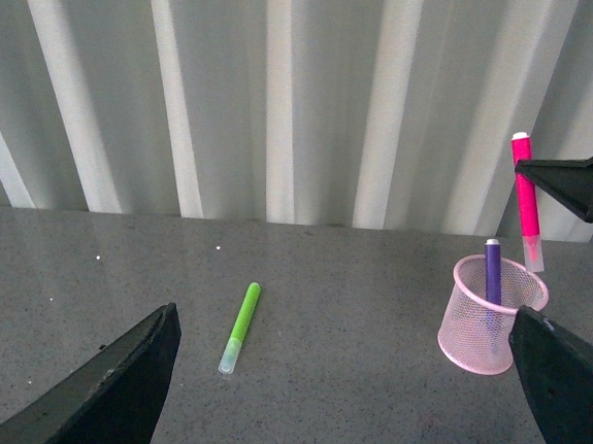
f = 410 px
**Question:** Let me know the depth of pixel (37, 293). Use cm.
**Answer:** 51.8 centimeters.

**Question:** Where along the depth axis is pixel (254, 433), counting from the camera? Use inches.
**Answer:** 14.2 inches.

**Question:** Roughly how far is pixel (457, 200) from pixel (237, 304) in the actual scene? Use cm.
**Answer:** 40.0 centimeters.

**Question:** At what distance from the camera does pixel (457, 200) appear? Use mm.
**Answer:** 674 millimeters.

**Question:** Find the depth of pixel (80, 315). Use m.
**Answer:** 0.485 meters.

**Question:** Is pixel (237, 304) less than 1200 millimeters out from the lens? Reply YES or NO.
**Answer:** YES.

